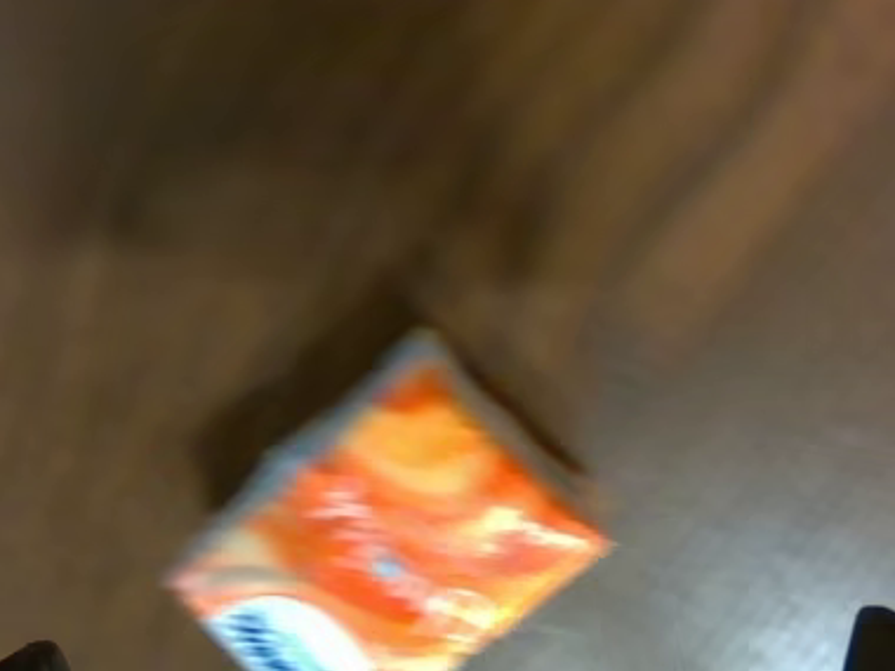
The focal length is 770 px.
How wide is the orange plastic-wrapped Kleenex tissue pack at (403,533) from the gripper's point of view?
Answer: The span of the orange plastic-wrapped Kleenex tissue pack at (403,533) from edge to edge is 7.1 centimeters.
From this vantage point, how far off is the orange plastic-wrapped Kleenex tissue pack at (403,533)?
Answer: The orange plastic-wrapped Kleenex tissue pack at (403,533) appears at a camera distance of 14.4 centimeters.
